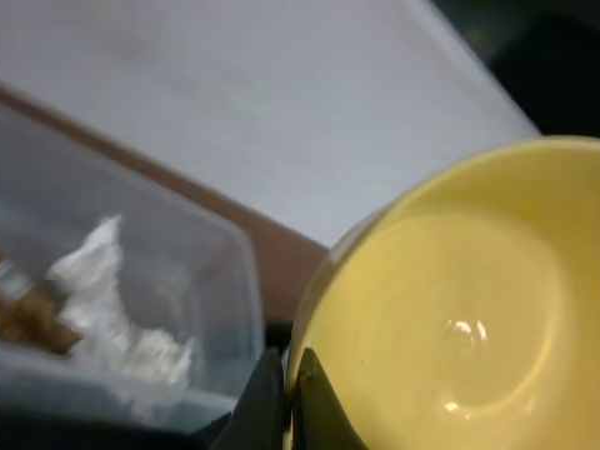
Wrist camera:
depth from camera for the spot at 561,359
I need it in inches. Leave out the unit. 5.4
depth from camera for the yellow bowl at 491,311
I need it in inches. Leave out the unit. 5.3
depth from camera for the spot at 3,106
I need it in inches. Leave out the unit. 17.7
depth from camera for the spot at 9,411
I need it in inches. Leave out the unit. 9.5
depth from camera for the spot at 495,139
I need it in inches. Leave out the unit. 26.6
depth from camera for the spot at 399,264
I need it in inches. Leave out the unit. 5.0
